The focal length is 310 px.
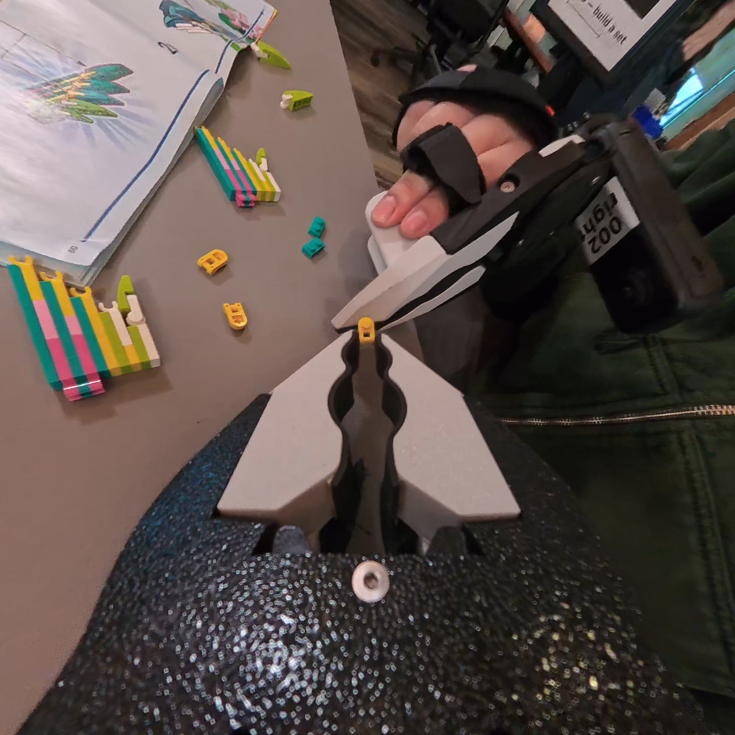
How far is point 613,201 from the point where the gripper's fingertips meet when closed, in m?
0.15

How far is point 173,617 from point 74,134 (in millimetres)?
215

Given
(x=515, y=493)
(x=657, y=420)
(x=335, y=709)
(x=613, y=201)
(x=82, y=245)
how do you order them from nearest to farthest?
(x=335, y=709)
(x=515, y=493)
(x=82, y=245)
(x=613, y=201)
(x=657, y=420)

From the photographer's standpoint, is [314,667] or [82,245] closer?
[314,667]

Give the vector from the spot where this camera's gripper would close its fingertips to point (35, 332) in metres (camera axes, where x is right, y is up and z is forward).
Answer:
(-0.115, -0.003, -0.046)

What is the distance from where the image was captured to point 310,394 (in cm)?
9.6

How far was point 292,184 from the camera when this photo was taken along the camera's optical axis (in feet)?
0.72

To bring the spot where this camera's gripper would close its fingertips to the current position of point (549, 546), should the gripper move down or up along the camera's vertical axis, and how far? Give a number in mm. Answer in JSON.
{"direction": "down", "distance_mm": 49}

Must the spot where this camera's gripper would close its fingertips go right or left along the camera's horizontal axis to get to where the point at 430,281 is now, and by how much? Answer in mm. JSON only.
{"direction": "right", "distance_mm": 31}

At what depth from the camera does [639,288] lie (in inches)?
6.22

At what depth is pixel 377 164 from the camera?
175.8 cm

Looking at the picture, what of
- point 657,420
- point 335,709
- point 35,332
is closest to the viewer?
point 335,709

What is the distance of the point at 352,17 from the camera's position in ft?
8.39

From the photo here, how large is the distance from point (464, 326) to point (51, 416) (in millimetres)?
413

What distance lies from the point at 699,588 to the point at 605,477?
6.4 cm

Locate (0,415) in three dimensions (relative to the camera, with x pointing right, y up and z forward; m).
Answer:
(-0.118, -0.016, 0.099)

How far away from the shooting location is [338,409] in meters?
0.10

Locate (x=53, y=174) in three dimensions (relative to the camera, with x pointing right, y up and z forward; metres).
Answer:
(-0.139, 0.085, 0.136)

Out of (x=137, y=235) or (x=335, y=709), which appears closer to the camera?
(x=335, y=709)

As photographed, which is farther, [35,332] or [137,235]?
[137,235]

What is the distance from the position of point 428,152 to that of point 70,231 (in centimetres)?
15.7

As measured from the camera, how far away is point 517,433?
277mm

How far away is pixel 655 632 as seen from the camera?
0.16 metres

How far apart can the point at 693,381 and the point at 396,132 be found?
0.24m

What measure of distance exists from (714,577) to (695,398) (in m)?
0.10

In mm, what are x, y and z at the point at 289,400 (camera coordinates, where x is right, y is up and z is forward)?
(-23, -10, 93)

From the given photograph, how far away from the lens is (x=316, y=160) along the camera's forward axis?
24.8cm
